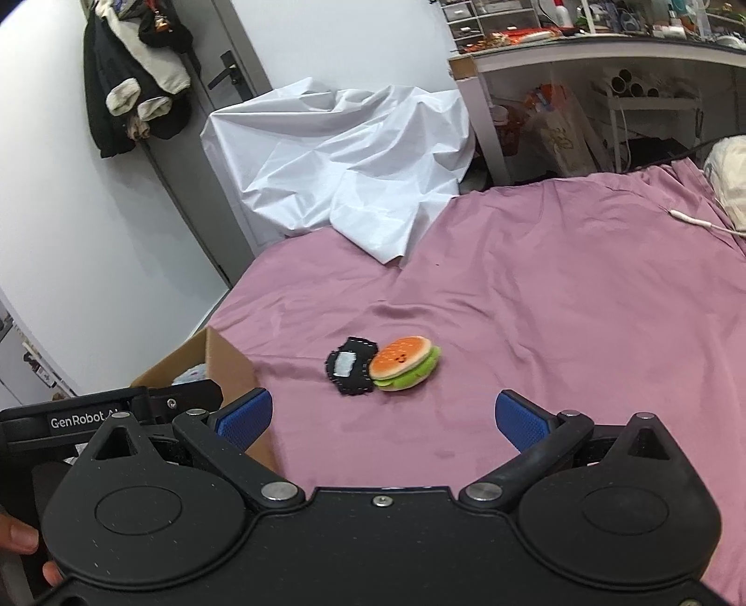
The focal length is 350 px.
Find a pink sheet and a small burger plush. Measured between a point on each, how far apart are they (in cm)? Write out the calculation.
Pink sheet: at (565, 293), depth ≈ 30.4 cm
Small burger plush: at (405, 362), depth ≈ 28.2 cm
Difference across the image ≈ 16.9 cm
Depth difference = 30.4 - 28.2 = 2.2 cm
Straight-line distance = √(difference across the image² + depth difference²) = √(16.9² + 2.2²) = 17.0 cm
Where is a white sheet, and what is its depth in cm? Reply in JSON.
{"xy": [307, 156], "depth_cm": 75.1}
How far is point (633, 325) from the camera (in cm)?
24.5
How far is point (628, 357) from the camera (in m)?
0.225
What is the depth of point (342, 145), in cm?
75.8
